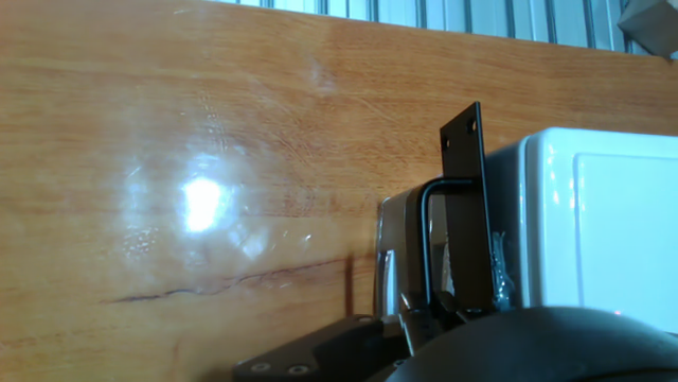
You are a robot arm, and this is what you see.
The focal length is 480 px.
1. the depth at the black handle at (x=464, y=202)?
The black handle at (x=464, y=202) sits 188 mm from the camera.
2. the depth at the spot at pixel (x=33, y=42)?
The spot at pixel (x=33, y=42) sits 333 mm from the camera.
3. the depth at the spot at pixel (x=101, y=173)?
The spot at pixel (x=101, y=173) sits 332 mm from the camera.
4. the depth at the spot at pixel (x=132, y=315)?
The spot at pixel (x=132, y=315) sits 323 mm from the camera.
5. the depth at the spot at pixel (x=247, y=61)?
The spot at pixel (x=247, y=61) sits 372 mm from the camera.
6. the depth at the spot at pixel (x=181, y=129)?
The spot at pixel (x=181, y=129) sits 351 mm from the camera.
